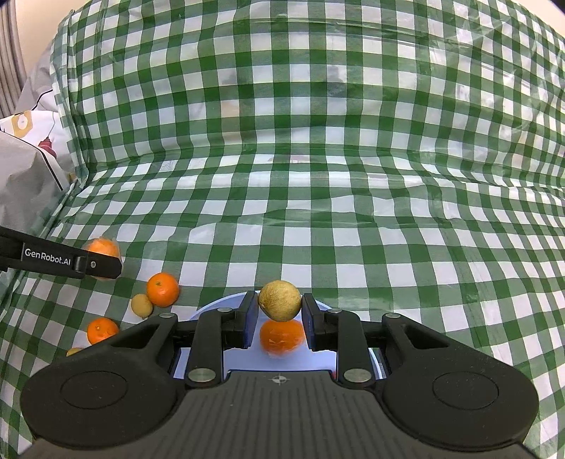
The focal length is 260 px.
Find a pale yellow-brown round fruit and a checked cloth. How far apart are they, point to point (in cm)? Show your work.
Pale yellow-brown round fruit: at (279, 297), depth ≈ 13.4 cm
Checked cloth: at (367, 153), depth ≈ 44.0 cm
Offset across the image ≈ 23.9 cm
Depth offset = 44.0 − 13.4 = 30.6 cm
Distance = √(offset across the image² + depth offset²) = √(23.9² + 30.6²) = 38.8 cm
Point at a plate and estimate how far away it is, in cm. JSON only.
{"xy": [301, 359], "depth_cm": 22.1}
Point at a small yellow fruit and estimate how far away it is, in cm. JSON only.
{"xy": [142, 306], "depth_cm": 25.5}
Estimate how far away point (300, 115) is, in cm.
41.6
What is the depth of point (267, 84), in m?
0.388
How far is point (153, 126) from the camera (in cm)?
43.0
